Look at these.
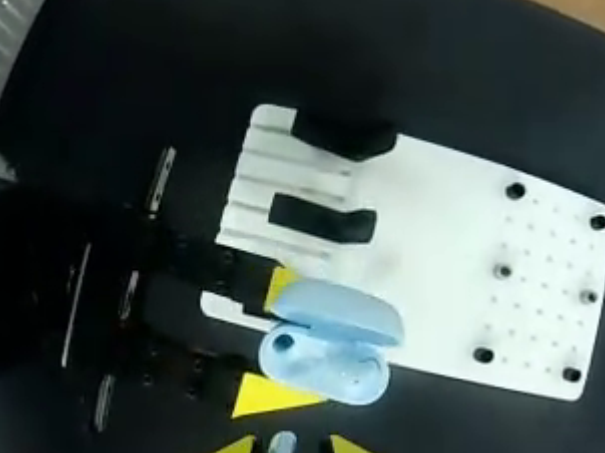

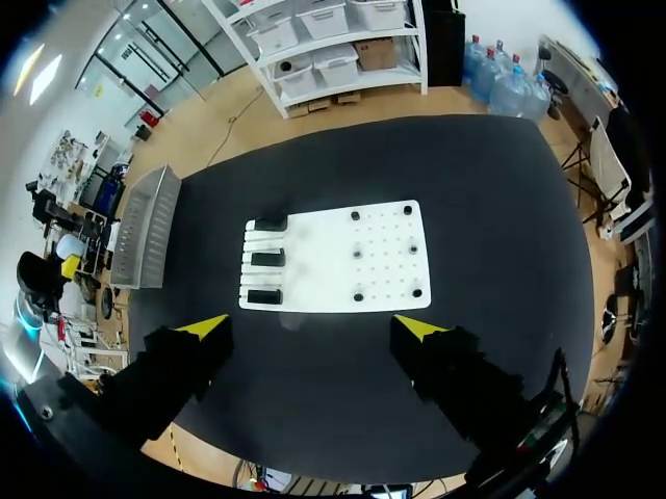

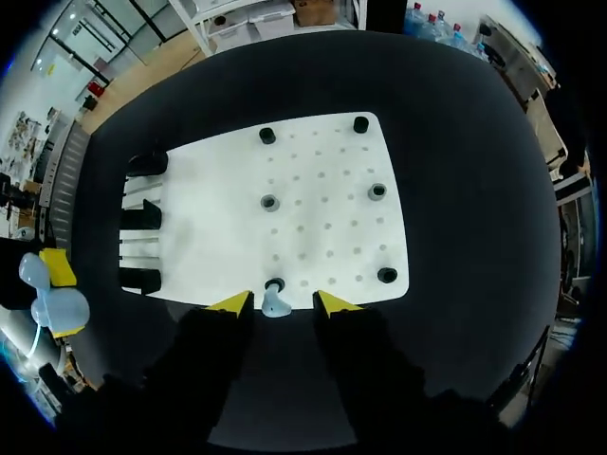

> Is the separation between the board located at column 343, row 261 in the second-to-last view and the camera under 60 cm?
yes
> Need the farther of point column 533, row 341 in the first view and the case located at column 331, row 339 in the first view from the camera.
It would be point column 533, row 341 in the first view.
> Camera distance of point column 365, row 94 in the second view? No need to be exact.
141 cm, roughly.
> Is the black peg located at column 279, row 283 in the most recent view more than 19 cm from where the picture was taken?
no
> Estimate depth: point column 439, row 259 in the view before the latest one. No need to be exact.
Maybe 28 cm.
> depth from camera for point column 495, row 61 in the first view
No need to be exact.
The depth is 31 cm.
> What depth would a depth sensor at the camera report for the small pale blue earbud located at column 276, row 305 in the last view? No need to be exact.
Maybe 11 cm.
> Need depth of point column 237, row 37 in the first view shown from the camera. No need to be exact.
It's 32 cm away.
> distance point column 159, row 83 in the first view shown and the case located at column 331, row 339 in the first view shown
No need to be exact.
About 26 cm, straight-line.
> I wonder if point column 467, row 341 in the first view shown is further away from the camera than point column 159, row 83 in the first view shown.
no
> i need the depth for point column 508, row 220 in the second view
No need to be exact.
The camera is 25 cm from point column 508, row 220 in the second view.
